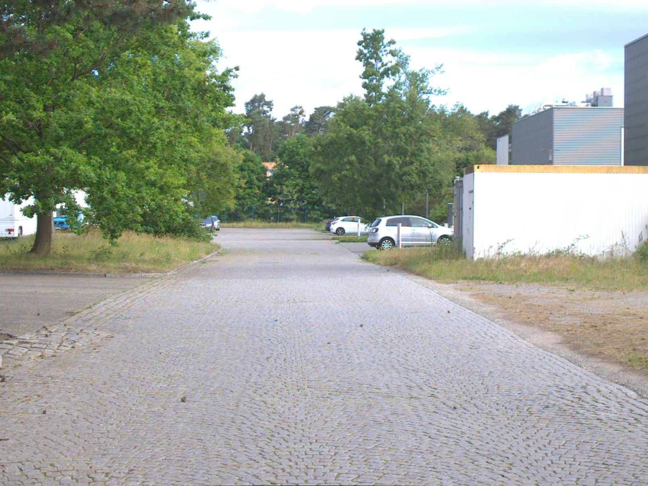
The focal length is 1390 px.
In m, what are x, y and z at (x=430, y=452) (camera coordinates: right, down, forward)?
(0.68, 1.33, 8.94)

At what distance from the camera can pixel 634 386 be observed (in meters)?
12.6

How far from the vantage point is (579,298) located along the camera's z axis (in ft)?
83.5

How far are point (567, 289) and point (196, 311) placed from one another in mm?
8990

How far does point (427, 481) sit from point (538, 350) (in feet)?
27.1

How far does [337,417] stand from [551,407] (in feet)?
5.87

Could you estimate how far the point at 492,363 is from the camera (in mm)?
14335

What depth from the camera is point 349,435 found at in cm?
970

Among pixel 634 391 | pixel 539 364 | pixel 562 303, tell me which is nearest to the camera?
pixel 634 391

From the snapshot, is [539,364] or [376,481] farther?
[539,364]

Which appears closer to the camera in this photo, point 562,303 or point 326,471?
point 326,471

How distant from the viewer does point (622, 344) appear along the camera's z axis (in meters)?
16.8

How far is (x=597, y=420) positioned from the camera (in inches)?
406

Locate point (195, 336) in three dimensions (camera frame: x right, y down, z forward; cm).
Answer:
(-163, 117, 1746)

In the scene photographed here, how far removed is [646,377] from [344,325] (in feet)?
20.6

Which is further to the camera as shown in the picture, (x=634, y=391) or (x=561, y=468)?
(x=634, y=391)

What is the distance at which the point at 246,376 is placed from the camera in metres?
13.1

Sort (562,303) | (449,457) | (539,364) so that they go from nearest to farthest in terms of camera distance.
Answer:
1. (449,457)
2. (539,364)
3. (562,303)

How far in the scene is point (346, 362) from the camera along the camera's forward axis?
14.3 meters

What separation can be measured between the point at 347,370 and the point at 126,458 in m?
5.20

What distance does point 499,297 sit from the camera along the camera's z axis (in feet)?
85.4

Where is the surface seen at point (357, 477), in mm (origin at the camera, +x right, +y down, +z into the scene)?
(193, 1352, 8072)

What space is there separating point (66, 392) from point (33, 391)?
1.11 ft
